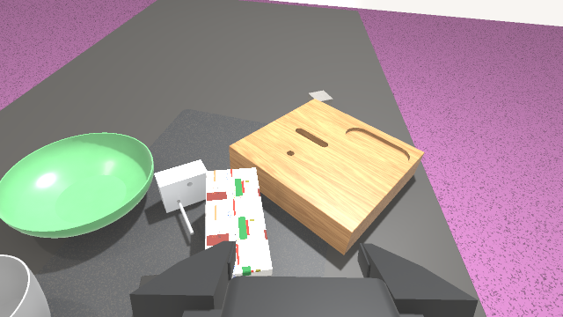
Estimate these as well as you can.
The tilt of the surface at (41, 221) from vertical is 61 deg.
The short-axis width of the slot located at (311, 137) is 1.4 centimetres.
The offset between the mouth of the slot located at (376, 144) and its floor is 0.6 centimetres.
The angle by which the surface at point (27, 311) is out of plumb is 4 deg.
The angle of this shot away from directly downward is 49 deg.
